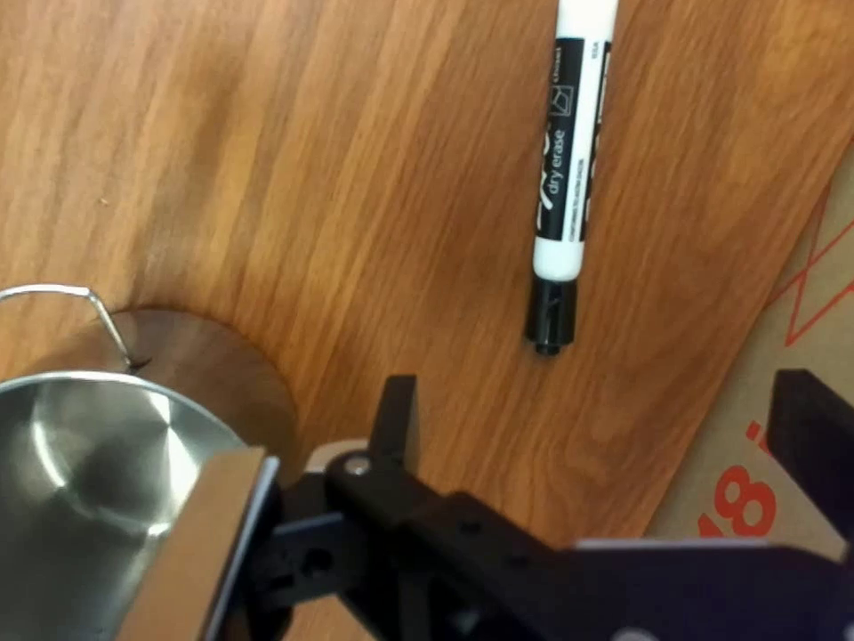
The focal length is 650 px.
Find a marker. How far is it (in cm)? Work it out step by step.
Position in the image: (567, 143)
Opposite edges: (542, 173), (592, 179)
Apparent span = √((592 - 542)² + (179 - 173)²) = 50 px
True span ≈ 1.7 cm
Distance = focal length × true span / apparent span = 650 × 1.7 / 50 = 22.1 cm
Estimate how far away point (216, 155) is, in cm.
20.8
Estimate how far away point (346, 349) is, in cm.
23.4
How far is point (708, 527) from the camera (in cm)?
25.4
